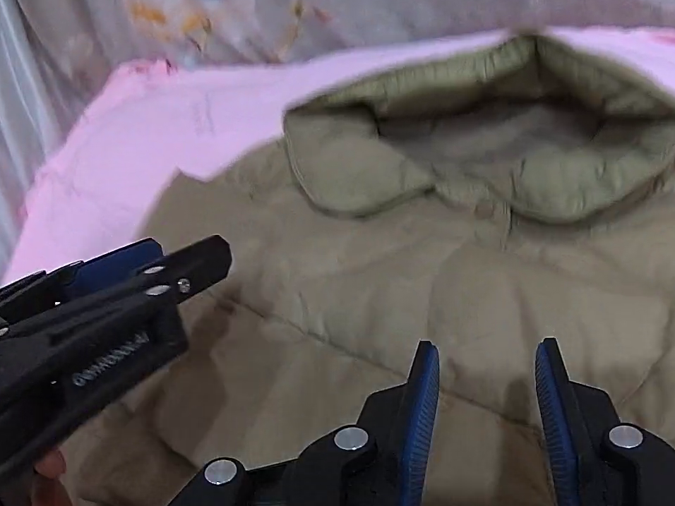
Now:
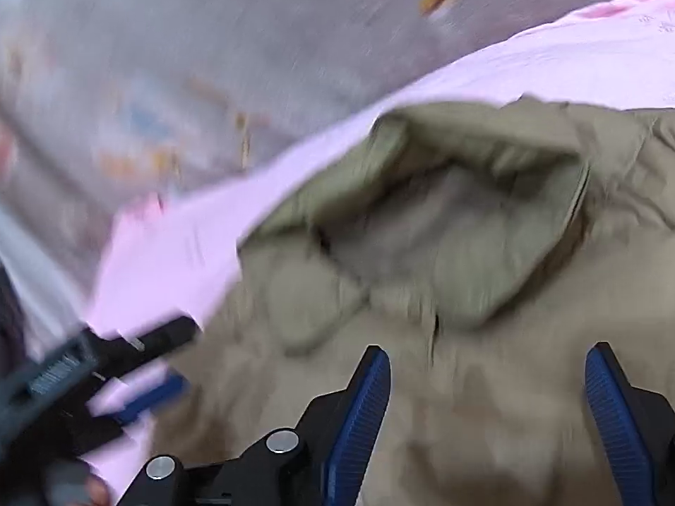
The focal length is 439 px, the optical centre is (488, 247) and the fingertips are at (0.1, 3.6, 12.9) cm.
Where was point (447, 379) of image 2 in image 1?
[529, 260]
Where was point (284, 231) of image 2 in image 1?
[352, 107]
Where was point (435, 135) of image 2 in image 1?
[566, 62]
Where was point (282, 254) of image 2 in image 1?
[342, 127]
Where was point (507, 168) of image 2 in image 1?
[620, 110]
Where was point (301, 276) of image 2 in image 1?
[362, 150]
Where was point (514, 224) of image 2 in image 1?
[610, 157]
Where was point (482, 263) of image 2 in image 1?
[578, 178]
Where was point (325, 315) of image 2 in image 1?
[384, 190]
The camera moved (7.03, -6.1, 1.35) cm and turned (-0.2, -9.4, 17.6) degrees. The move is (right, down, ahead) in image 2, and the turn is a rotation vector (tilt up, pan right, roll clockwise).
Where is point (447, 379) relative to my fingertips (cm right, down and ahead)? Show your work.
In image 1: (529, 260)
Lens distortion: small
With the camera's turn undone = (529, 260) rotated by (0.2, 9.4, -17.6) degrees = (604, 234)
Parallax in x = 604 - 447 = 157 px
Pixels from centre = 604 - 488 = 116 px
Depth = (focal length × move right - pixels from centre × move ahead) / parallax = (439 × 7.03 - 116 × 1.35) / 157 = (3086.17 - 156.6) / 157 = 2929.57 / 157 = 18.7 cm
Right of the camera ≈ -1.8 cm
Down from the camera ≈ 5.8 cm
Offset = (right, down, depth) - fingertips = (-1.8, 5.8, 18.7) - (0.1, 3.6, 12.9) = (-1.9, 2.2, 5.8) cm
Would closing now pinch that exact spot? no
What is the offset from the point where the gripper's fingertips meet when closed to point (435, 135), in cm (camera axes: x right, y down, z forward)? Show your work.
In image 1: (566, 62)
Lens distortion: noticeable, but triangulation still works here
With the camera's turn undone = (566, 62) rotated by (0.2, 9.4, -17.6) degrees = (579, 28)
Parallax in x = 579 - 435 = 144 px
Pixels from centre = 579 - 488 = 91 px
Depth = (focal length × move right - pixels from centre × move ahead) / parallax = (439 × 7.03 - 91 × 1.35) / 144 = (3086.17 - 122.85) / 144 = 2963.32 / 144 = 20.6 cm
Right of the camera ≈ -2.6 cm
Down from the camera ≈ -5.4 cm
Offset = (right, down, depth) - fingertips = (-2.6, -5.4, 20.6) - (0.1, 3.6, 12.9) = (-2.7, -9.0, 7.7) cm
Would closing now pinch that exact spot? no
